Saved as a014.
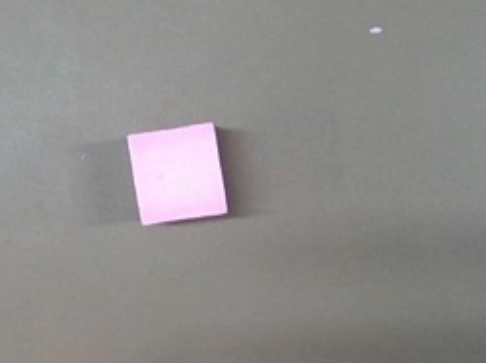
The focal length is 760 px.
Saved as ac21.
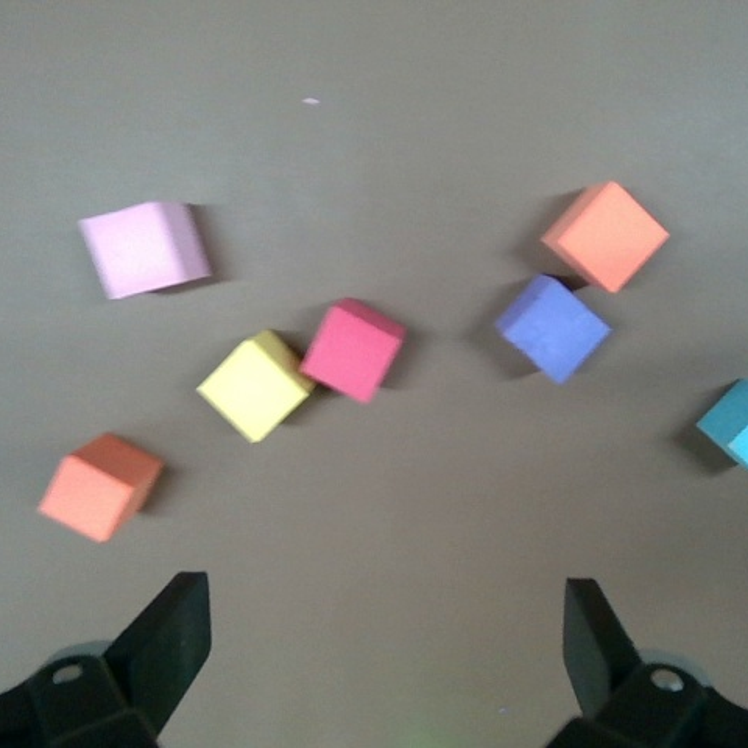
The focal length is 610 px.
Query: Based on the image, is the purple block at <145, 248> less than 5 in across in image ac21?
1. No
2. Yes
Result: 2.
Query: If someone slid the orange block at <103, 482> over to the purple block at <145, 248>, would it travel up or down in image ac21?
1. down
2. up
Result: 2.
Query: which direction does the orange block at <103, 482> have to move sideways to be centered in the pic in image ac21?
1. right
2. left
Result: 1.
